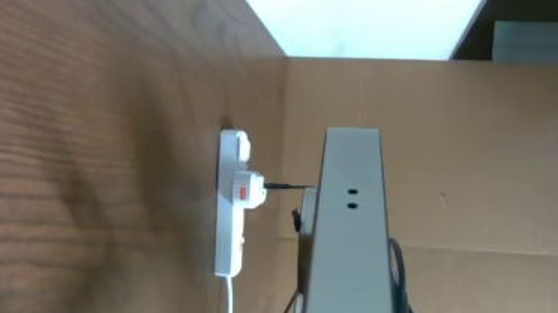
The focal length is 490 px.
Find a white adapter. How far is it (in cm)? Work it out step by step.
Position in the image: (242, 192)
Edges: (239, 272), (243, 133)
Apparent size = sqrt((243 - 239)^2 + (272 - 133)^2) = 139 px
True size: about 20.5 cm
Distance = focal length * true size / apparent size = 490 * 20.5 / 139 = 72.3 cm
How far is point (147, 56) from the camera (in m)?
0.453
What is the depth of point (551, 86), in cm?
101.7
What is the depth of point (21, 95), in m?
0.295
